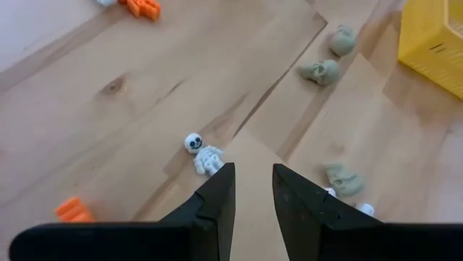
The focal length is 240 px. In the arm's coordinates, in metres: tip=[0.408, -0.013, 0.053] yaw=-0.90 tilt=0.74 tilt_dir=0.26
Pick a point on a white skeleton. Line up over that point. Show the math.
White skeleton: pixel (204, 154)
Where the gripper would land: (219, 185)
Gap right in the picture: about -0.014 m
Gap up in the picture: about 0.019 m
Picture right, in the arm's axes = (cos(yaw), sin(yaw)) = (cos(-0.90), sin(-0.90)) = (0.622, -0.783)
Picture up, in the arm's axes = (-sin(yaw), cos(yaw)) = (0.783, 0.622)
Move = gap right * picture right + gap up * picture up = -0.014 * (0.622, -0.783) + 0.019 * (0.783, 0.622) = (0.006, 0.023) m
Target = tip + move = (0.408, -0.013) + (0.006, 0.023) = (0.414, 0.010) m
Distance to move = sqrt(0.006^2 + 0.023^2) = 0.024 m
Already lined up (within 0.02 m)? 0.024 >= 0.02, so no
